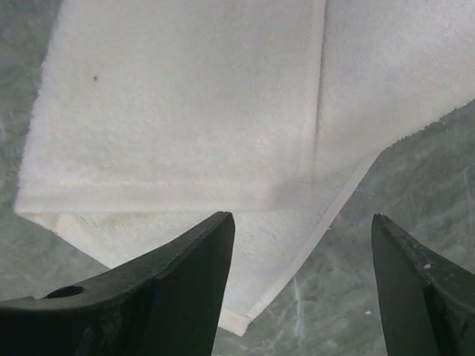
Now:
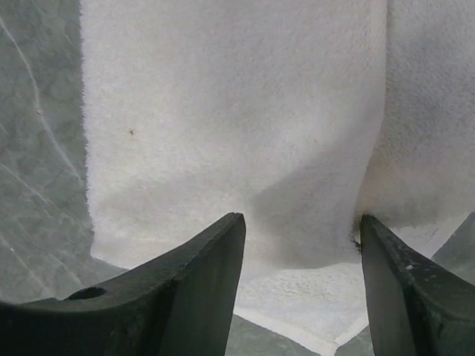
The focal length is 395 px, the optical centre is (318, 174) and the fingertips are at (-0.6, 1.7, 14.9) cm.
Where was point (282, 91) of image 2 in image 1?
[242, 51]
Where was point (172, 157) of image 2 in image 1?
[131, 107]
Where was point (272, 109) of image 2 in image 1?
[231, 65]
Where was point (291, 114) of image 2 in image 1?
[247, 72]
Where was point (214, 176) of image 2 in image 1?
[173, 127]
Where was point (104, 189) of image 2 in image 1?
[48, 137]
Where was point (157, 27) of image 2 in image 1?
out of view
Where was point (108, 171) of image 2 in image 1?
[60, 117]
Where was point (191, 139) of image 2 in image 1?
[154, 89]
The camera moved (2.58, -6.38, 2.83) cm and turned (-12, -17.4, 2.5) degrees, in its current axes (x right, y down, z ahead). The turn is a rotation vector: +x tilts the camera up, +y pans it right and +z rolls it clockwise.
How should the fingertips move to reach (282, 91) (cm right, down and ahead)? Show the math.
Same point in image 1: (242, 51)
Lens distortion: small
With the camera's turn undone = (242, 51) rotated by (12, 17.4, -2.5) degrees = (354, -44)
Parallax in y = -44 − 91 = -135 px
Pixels from centre = -44 − 174 = -218 px
Depth = (focal length × move down − pixels from centre × move ahead) ÷ parallax = (395 × (-6.38) − (-218) × 2.83) ÷ (-135) = (-2520.1 − (-616.94)) ÷ (-135) = -1903.16 ÷ (-135) = 14.1 cm
Right of the camera = (x − centre x) × depth ÷ focal length = (282 − 318) × 14.1 ÷ 395 = -1.3 cm
Down from the camera = (y − centre y) × depth ÷ focal length = (91 − 174) × 14.1 ÷ 395 = -3.0 cm
Offset = (right, down, depth) − fingertips = (-1.3, -3.0, 14.1) − (-0.6, 1.7, 14.9) = (-0.7, -4.7, -0.8) cm
Between the fingers? no
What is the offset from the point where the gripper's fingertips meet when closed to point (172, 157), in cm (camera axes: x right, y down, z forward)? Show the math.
Same point in image 1: (131, 107)
Lens distortion: small
With the camera's turn undone = (131, 107) rotated by (12, 17.4, -2.5) degrees = (253, 33)
Parallax in y = 33 − 157 = -124 px
Pixels from centre = 33 − 174 = -141 px
Depth = (focal length × move down − pixels from centre × move ahead) ÷ parallax = (395 × (-6.38) − (-141) × 2.83) ÷ (-124) = (-2520.1 − (-399.03)) ÷ (-124) = -2121.07 ÷ (-124) = 17.1 cm
Right of the camera = (x − centre x) × depth ÷ focal length = (172 − 318) × 17.1 ÷ 395 = -6.3 cm
Down from the camera = (y − centre y) × depth ÷ focal length = (157 − 174) × 17.1 ÷ 395 = -0.7 cm
Offset = (right, down, depth) − fingertips = (-6.3, -0.7, 17.1) − (-0.6, 1.7, 14.9) = (-5.7, -2.4, 2.2) cm
Between the fingers? no
